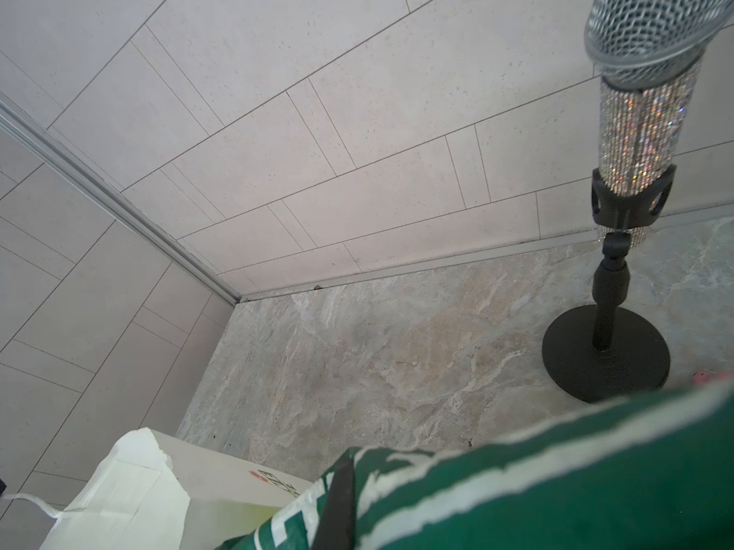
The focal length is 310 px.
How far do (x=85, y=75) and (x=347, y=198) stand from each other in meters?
0.40

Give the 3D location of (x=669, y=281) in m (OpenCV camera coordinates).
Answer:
(0.356, 0.009, 0.373)

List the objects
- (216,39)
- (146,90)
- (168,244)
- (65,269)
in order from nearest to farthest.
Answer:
(216,39), (146,90), (65,269), (168,244)

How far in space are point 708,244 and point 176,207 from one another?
0.83 meters

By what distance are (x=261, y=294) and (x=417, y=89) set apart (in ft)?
1.92

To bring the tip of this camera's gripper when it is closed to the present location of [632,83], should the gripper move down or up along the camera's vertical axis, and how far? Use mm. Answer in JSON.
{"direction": "up", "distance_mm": 141}

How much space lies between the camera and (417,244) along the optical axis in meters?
0.58

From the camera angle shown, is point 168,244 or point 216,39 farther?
point 168,244

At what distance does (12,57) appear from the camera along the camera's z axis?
17.68 inches

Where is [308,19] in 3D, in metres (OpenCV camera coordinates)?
(-0.065, -0.263, 0.358)

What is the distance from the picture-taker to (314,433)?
1.528ft

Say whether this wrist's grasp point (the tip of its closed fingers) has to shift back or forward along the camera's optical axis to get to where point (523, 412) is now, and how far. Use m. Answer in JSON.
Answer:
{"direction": "forward", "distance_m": 0.267}

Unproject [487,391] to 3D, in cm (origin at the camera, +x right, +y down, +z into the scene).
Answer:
(15.3, 14.1, 38.9)

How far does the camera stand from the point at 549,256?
46.4cm

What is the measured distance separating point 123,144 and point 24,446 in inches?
19.46

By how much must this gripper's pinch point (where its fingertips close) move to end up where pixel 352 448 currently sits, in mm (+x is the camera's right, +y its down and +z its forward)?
(-18, 175, 335)

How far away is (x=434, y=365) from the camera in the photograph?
1.456ft

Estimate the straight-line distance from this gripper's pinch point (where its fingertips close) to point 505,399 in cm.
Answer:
34.4

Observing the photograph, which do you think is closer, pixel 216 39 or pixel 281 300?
pixel 216 39

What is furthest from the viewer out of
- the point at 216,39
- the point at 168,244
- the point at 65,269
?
the point at 168,244

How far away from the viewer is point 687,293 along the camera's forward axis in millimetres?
358

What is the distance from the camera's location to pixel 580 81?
0.35 meters

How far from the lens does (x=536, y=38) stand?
0.33 metres

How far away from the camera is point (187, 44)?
1.304 ft

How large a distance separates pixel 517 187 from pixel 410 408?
0.33m

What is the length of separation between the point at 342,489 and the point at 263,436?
0.51 m

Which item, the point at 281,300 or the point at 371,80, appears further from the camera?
the point at 281,300
